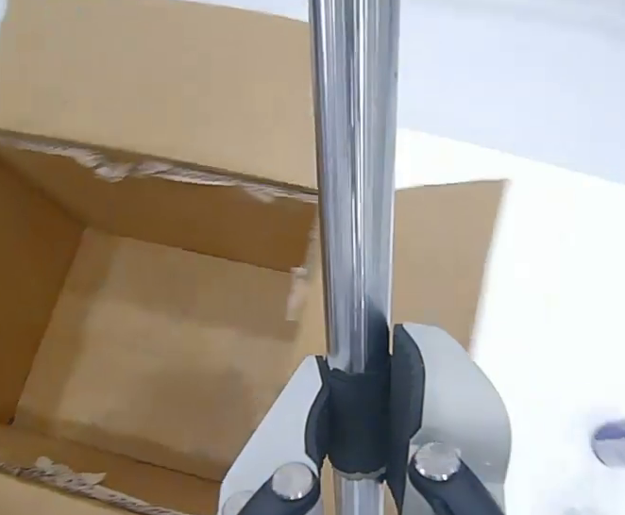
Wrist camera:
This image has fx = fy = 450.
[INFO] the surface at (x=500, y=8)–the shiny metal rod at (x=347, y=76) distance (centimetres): 157
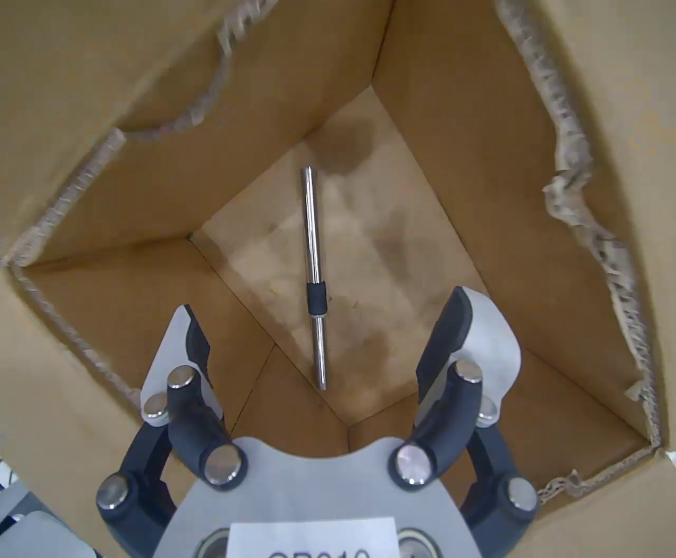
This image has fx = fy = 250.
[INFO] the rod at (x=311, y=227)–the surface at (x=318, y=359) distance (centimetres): 14
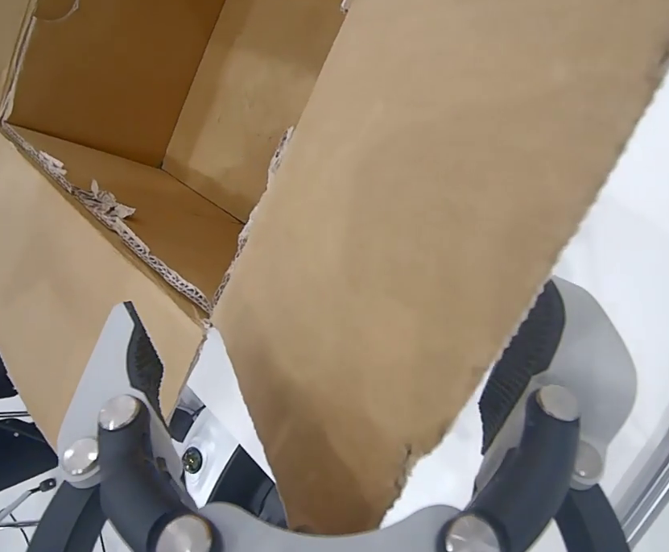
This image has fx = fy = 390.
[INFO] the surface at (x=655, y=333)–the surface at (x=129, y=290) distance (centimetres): 29
